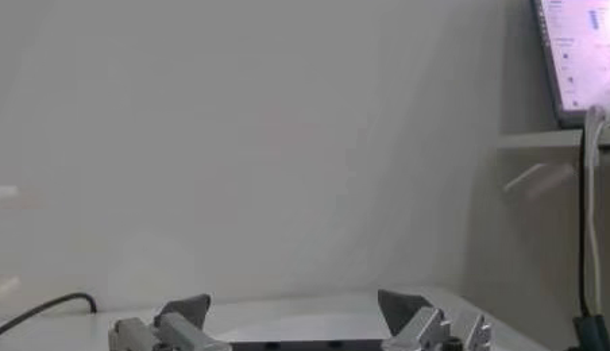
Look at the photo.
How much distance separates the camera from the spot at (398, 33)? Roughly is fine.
About 67 cm
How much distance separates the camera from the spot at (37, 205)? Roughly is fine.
About 56 cm
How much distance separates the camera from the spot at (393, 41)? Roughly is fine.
About 67 cm
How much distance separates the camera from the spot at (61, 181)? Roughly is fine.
About 57 cm
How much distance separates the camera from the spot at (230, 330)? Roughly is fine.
About 52 cm
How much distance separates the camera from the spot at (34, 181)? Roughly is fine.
About 56 cm
